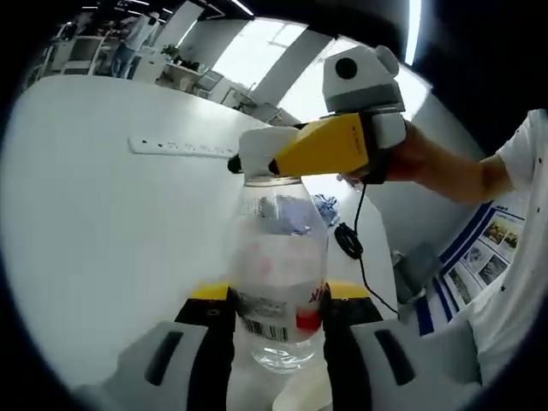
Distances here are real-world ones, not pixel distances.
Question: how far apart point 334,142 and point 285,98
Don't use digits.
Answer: three hundred three centimetres

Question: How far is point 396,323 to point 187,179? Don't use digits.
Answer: thirty centimetres

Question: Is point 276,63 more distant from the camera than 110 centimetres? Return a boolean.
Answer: true

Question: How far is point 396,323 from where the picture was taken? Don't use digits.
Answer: five centimetres

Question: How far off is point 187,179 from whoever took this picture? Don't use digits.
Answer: twenty-six centimetres

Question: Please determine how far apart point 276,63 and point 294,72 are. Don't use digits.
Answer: forty-six centimetres

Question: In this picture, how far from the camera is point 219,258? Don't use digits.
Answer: nineteen centimetres

